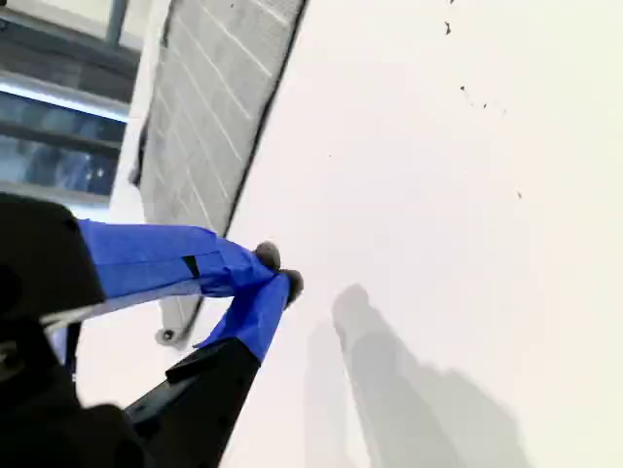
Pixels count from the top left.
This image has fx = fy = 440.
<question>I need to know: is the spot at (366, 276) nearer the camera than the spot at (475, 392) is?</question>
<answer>no</answer>
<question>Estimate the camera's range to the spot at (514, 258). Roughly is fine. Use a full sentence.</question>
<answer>From the viewpoint of this photo, the spot at (514, 258) is 4 inches away.</answer>
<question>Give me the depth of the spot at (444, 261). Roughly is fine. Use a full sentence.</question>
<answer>Relative to the camera, the spot at (444, 261) sits at a depth of 4 inches.</answer>
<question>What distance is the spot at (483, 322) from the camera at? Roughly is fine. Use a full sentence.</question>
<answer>Relative to the camera, the spot at (483, 322) sits at a depth of 4 inches.</answer>
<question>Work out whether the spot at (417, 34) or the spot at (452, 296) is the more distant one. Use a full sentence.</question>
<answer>Comparing the spot at (417, 34) with the spot at (452, 296), the object at greater depth is the spot at (417, 34).</answer>
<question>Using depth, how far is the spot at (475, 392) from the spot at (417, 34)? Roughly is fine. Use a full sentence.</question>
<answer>The segment joining the spot at (475, 392) and the spot at (417, 34) has a length of 4 inches.</answer>
